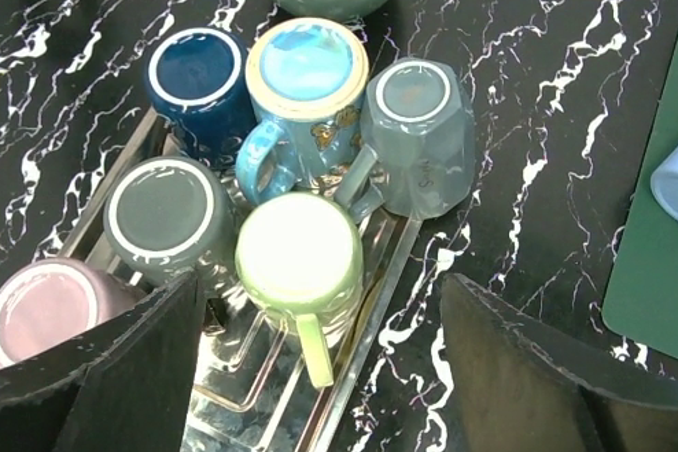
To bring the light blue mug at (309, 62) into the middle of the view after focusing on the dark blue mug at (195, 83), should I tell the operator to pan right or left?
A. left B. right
B
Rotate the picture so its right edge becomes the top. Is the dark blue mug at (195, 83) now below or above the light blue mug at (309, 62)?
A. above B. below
B
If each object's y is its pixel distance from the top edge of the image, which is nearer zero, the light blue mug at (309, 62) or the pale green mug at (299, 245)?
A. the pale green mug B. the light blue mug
B
